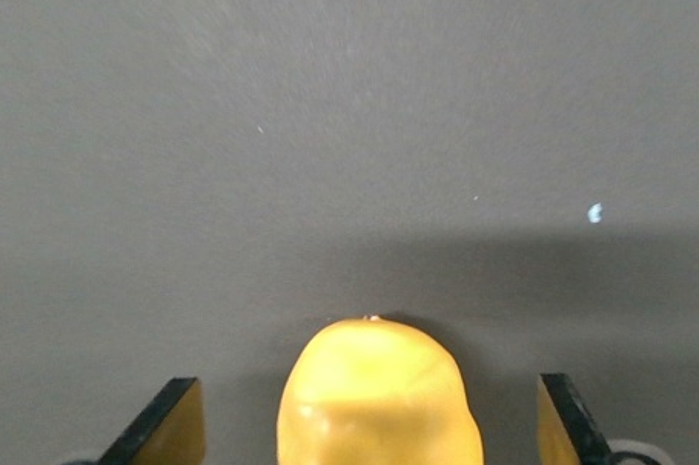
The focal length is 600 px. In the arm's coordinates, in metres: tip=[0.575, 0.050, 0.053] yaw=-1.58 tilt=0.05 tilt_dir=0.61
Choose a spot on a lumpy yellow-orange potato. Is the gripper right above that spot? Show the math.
Lumpy yellow-orange potato: at (380, 439)
Going straight down, the gripper lands at: (375, 405)
Gap right in the picture ≈ 0.001 m
Gap up in the picture ≈ -0.010 m
Picture right, in the arm's axes = (cos(yaw), sin(yaw)) = (cos(-1.58), sin(-1.58)) = (-0.009, -1.000)
Picture up, in the arm's axes = (-sin(yaw), cos(yaw)) = (1.000, -0.009)
Move = gap right × picture right + gap up × picture up = 0.001 × (-0.009, -1.000) + (-0.010) × (1.000, -0.009) = (-0.010, -0.001) m
Goal = tip + move = (0.575, 0.050) + (-0.010, -0.001) = (0.565, 0.049) m
Distance to move = √((-0.010)² + (-0.001)²) = 0.010 m
Lined up (within 0.02 m)? 0.010 < 0.02, so yes
